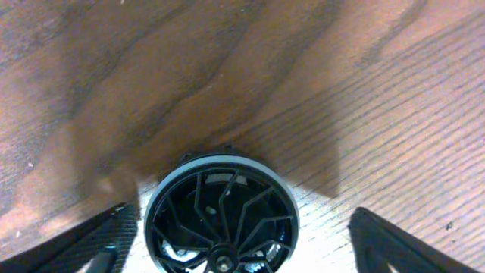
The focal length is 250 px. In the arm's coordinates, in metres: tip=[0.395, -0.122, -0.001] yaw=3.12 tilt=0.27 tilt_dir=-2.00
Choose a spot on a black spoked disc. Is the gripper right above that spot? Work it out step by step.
Black spoked disc: at (220, 205)
Spot straight below the gripper: (239, 225)
Gap right in the image ≈ -0.007 m
Gap up in the image ≈ 0.016 m
Image right, in the arm's axes = (cos(yaw), sin(yaw)) = (cos(3.12), sin(3.12)) = (-1.000, 0.022)
Image up, in the arm's axes = (-sin(yaw), cos(yaw)) = (-0.022, -1.000)
Move = gap right * image right + gap up * image up = -0.007 * (-1.000, 0.022) + 0.016 * (-0.022, -1.000) = (0.007, -0.016) m
Goal = tip + move = (0.395, -0.122) + (0.007, -0.016) = (0.402, -0.138) m
Distance to move = sqrt(0.007^2 + (-0.016)^2) = 0.017 m
Lined up (within 0.02 m)? 0.017 < 0.02, so yes
